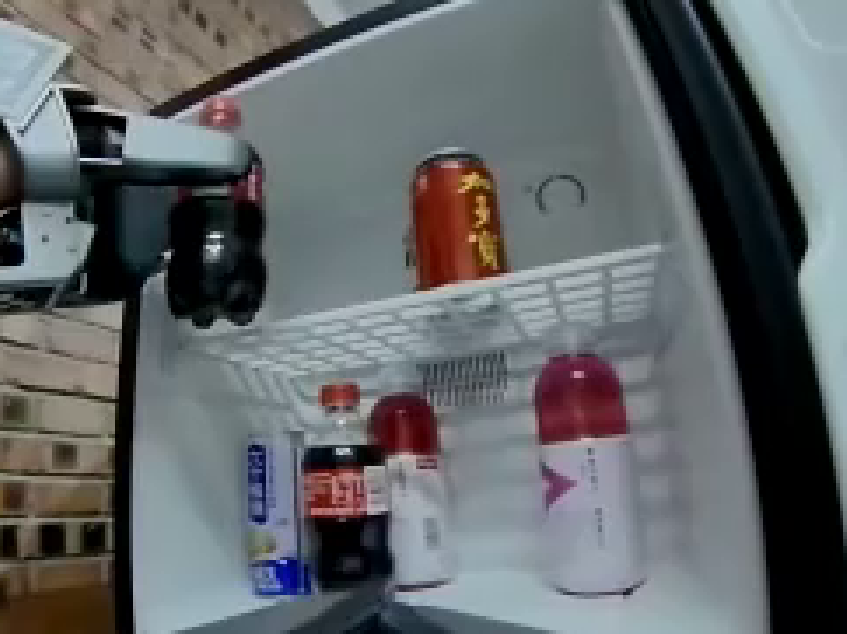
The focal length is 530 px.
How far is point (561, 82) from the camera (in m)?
0.390
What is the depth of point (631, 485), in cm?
33.2
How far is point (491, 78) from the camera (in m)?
0.395
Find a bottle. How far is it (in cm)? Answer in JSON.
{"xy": [593, 534], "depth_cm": 31.8}
